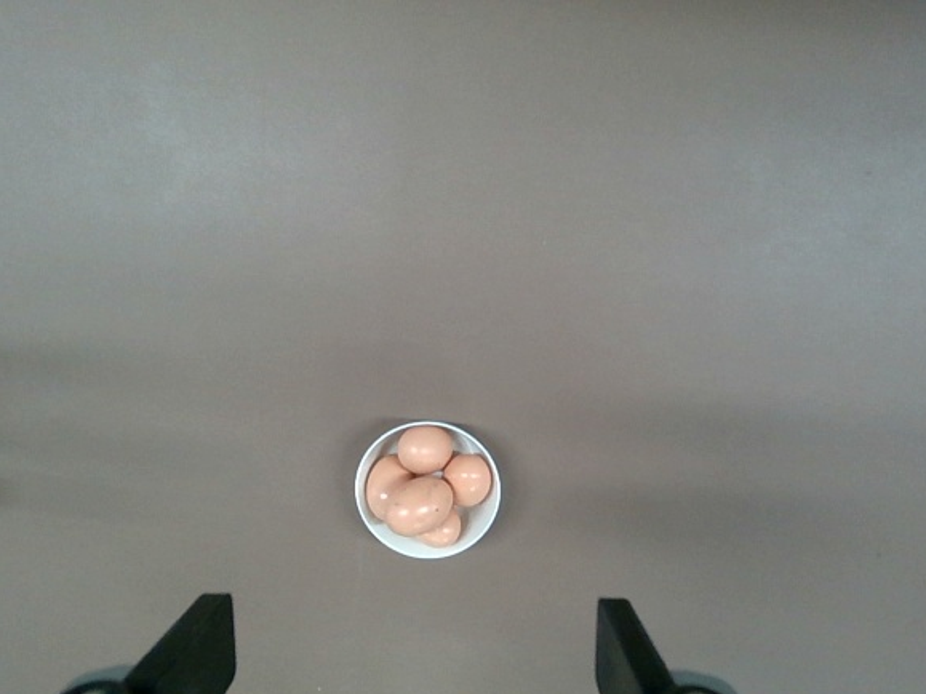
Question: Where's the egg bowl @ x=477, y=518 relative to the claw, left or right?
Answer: Right.

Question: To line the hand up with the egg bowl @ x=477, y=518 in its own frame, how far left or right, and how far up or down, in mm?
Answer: 28 mm to the right / 93 mm down.

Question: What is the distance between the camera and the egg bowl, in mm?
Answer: About 523 mm.

